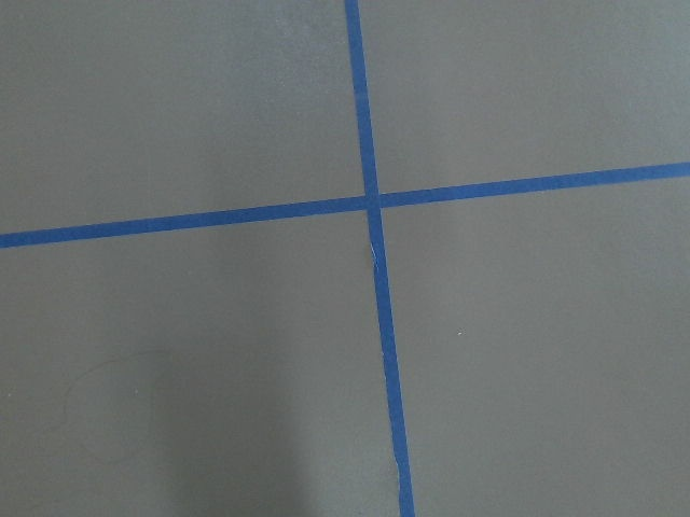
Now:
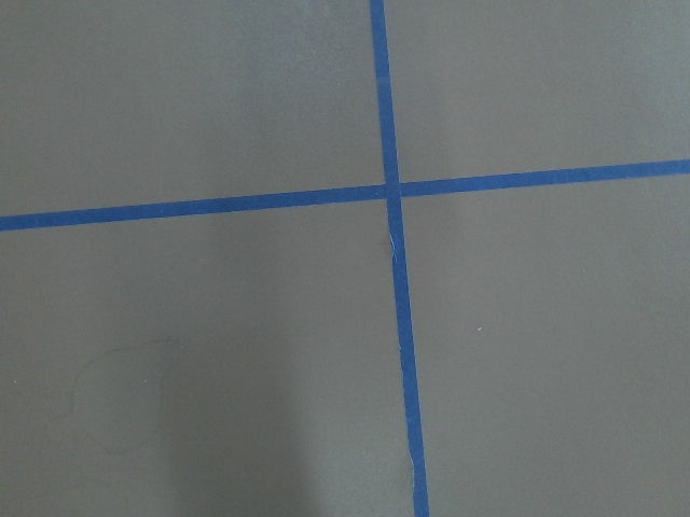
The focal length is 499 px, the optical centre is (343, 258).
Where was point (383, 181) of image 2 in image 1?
[363, 193]
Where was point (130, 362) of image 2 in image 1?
[122, 373]
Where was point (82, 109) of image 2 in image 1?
[72, 130]
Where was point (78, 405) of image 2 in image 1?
[72, 416]
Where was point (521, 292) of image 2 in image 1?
[499, 297]
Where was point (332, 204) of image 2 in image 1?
[315, 216]
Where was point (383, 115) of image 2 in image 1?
[362, 129]
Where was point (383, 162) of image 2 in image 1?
[363, 174]
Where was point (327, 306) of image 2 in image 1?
[311, 315]
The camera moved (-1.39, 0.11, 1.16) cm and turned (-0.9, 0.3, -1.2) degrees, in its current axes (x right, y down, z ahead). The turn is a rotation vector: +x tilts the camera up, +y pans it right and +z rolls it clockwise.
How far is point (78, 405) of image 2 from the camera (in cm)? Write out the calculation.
In image 1: (72, 416)
Lens distortion: small
Without the rotation = (72, 416) rotated by (0.9, -0.3, 1.2) degrees = (67, 402)
Shift in x = 67 - 78 = -11 px
Pixels from centre = 67 - 343 = -276 px
Depth = (focal length * move right - pixels from centre * move ahead) / shift = (499 * (-1.39) - (-276) * 1.16) / (-11) = (-693.61 - (-320.16)) / (-11) = -373.45 / (-11) = 33.9 cm
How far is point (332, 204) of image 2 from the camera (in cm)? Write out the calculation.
In image 1: (315, 216)
Lens distortion: small
Without the rotation = (315, 216) rotated by (0.9, -0.3, 1.2) degrees = (313, 207)
Shift in x = 313 - 332 = -19 px
Pixels from centre = 313 - 343 = -30 px
Depth = (focal length * move right - pixels from centre * move ahead) / shift = (499 * (-1.39) - (-30) * 1.16) / (-19) = (-693.61 - (-34.8)) / (-19) = -658.81 / (-19) = 34.7 cm
